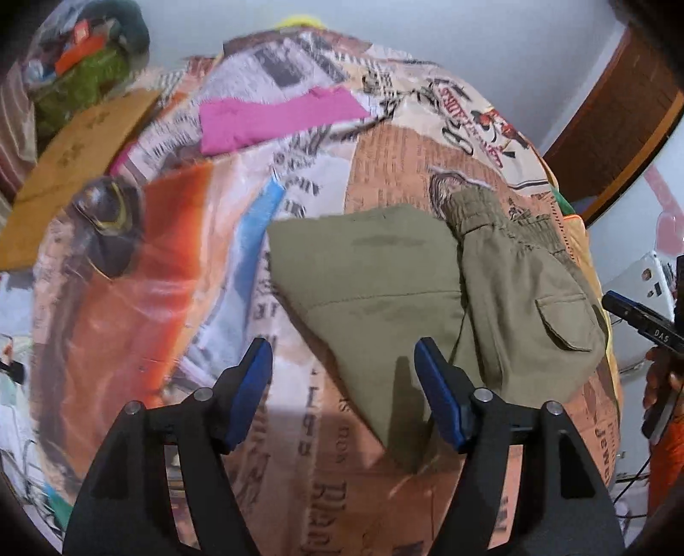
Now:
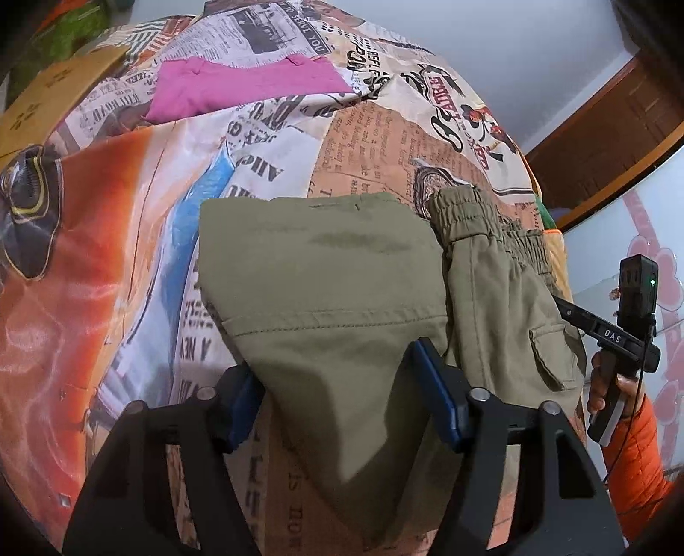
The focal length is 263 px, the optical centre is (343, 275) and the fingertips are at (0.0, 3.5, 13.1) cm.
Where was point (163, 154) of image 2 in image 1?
[224, 182]
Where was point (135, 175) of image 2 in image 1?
[203, 198]
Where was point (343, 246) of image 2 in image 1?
[376, 245]
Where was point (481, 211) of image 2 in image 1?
[484, 207]
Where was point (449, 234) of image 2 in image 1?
[460, 229]
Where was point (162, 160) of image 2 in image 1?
[224, 186]
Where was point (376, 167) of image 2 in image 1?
[397, 178]
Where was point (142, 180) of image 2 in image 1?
[210, 202]
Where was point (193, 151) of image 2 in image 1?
[248, 178]
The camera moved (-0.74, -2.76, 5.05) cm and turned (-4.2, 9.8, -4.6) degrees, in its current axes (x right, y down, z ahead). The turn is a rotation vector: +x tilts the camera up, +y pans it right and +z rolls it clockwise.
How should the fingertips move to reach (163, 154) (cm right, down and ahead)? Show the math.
Match in image 1: (224, 182)
Lens distortion: too large to triangulate
Depth by eye ≈ 16.7 cm
Right of the camera ≈ -15.4 cm
Down from the camera ≈ -10.3 cm
Offset = (right, down, depth) - fingertips = (-15.4, -10.3, 16.7) - (0.0, 3.5, 13.1) = (-15.4, -13.8, 3.6) cm
Between the fingers? no
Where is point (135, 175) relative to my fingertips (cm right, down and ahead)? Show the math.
Match in image 1: (203, 198)
Lens distortion: too large to triangulate
Depth by eye ≈ 15.0 cm
Right of the camera ≈ -16.8 cm
Down from the camera ≈ -8.0 cm
Offset = (right, down, depth) - fingertips = (-16.8, -8.0, 15.0) - (0.0, 3.5, 13.1) = (-16.8, -11.5, 1.9) cm
Between the fingers? no
